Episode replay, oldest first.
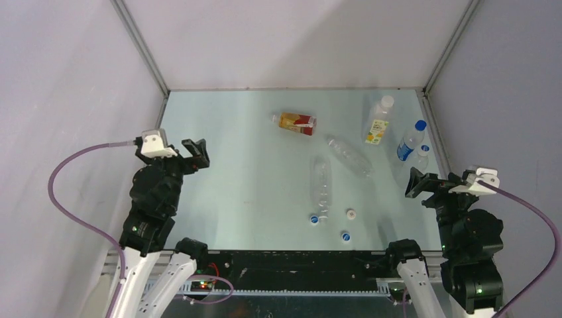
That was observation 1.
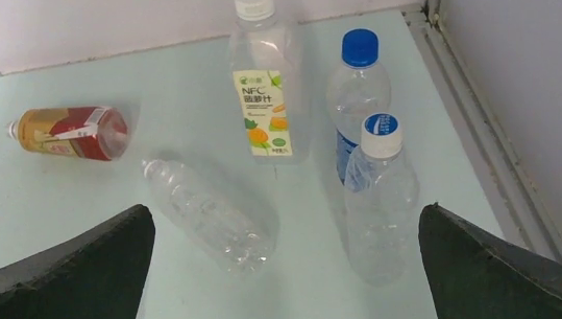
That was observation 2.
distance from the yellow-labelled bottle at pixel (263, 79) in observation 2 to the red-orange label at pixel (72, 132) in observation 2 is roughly 28.9 centimeters
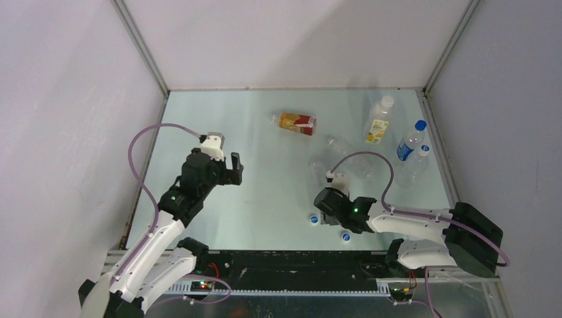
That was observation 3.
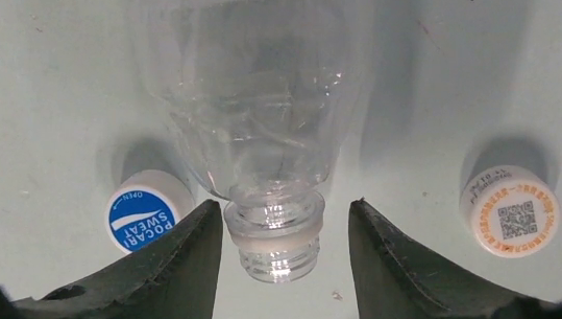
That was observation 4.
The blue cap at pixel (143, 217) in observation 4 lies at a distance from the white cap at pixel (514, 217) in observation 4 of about 12.6 centimeters.
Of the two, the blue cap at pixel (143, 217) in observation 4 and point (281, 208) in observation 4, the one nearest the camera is point (281, 208) in observation 4.
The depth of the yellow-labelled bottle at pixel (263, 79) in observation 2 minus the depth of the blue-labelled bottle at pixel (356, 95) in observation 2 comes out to 9.1 centimeters.
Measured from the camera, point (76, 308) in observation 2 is 9.7 centimeters away.
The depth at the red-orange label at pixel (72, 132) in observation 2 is 59.6 centimeters.
